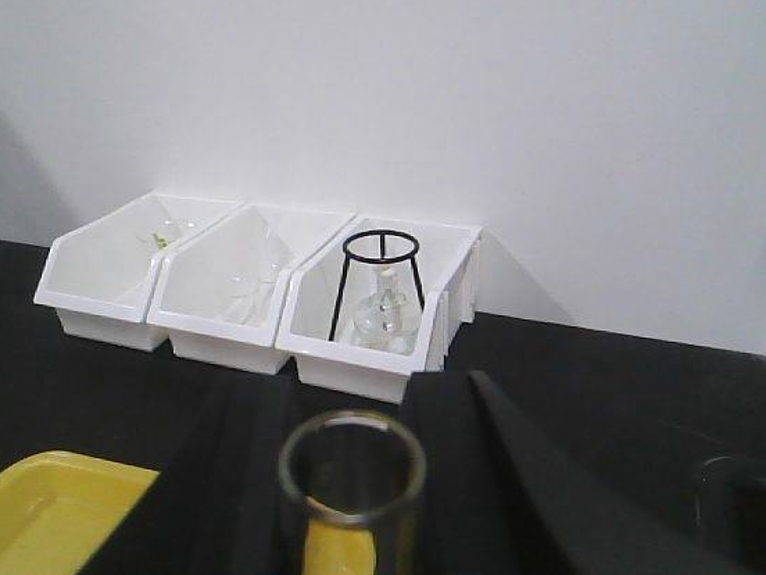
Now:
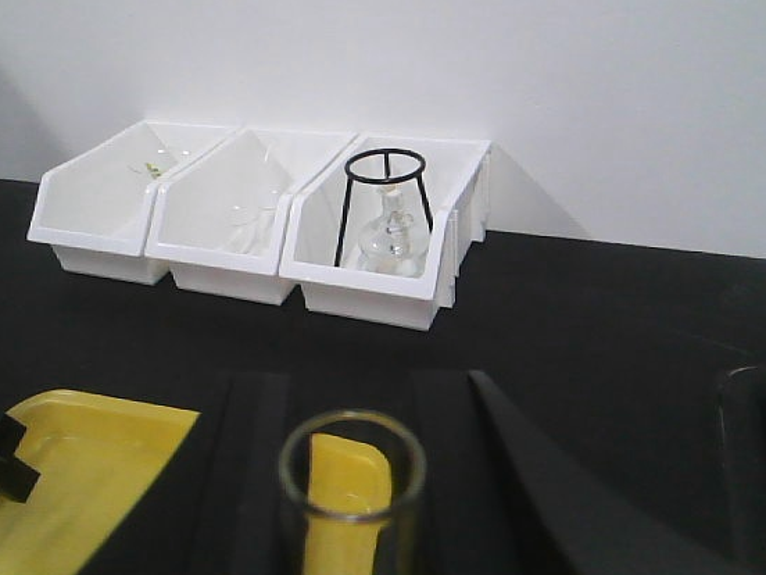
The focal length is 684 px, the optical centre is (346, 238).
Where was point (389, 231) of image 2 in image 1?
[382, 308]
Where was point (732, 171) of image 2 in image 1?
[707, 267]
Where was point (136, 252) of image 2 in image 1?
[138, 318]
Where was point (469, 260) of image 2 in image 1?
[458, 340]
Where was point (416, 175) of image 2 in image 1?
[410, 257]
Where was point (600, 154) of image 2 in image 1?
[584, 245]
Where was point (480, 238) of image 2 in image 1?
[470, 319]
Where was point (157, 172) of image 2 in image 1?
[163, 243]
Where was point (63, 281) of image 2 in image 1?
[63, 344]
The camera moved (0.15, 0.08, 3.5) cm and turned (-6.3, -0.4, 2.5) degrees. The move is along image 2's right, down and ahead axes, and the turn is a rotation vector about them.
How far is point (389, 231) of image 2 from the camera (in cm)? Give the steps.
In image 1: (382, 308)
Lens distortion: small
With the camera's turn undone = (382, 308) rotated by (6.3, 0.4, -2.5) degrees = (388, 231)
Shift in x = 388 − 389 = -1 px, too small to triangulate
Depth by eye ≈ 71.0 cm
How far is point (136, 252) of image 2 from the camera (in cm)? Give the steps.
In image 1: (138, 318)
Lens distortion: small
With the camera's turn undone = (138, 318) rotated by (6.3, 0.4, -2.5) degrees = (147, 251)
Shift in x = 147 − 136 = 11 px
Pixels from centre = 147 − 346 = -199 px
Depth = (focal length × move right − pixels from centre × move ahead) ÷ shift = (684 × 0.15 − (-199) × 3.5) ÷ 11 = (102.6 − (-696.5)) ÷ 11 = 799.1 ÷ 11 = 72.6 cm
